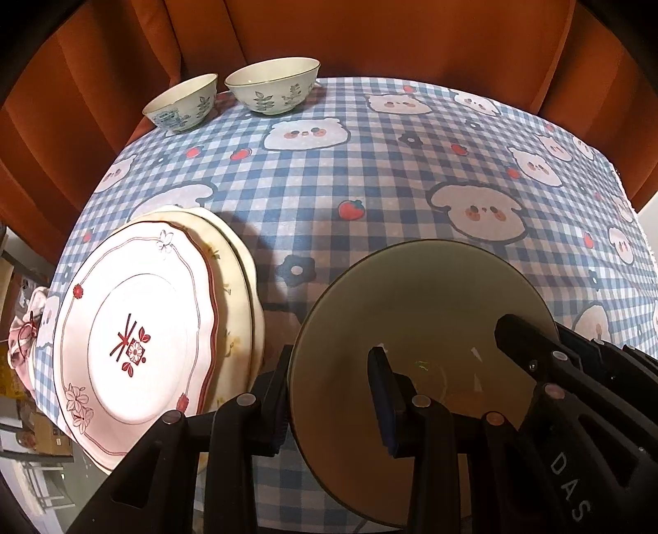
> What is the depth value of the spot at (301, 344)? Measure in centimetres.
9.7 cm
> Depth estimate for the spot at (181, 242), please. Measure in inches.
5.5 in
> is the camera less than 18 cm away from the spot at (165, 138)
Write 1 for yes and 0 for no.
0
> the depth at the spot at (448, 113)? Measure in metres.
0.296 m
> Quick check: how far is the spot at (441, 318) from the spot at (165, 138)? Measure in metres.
0.457 m
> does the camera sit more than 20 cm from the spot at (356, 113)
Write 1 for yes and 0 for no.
1
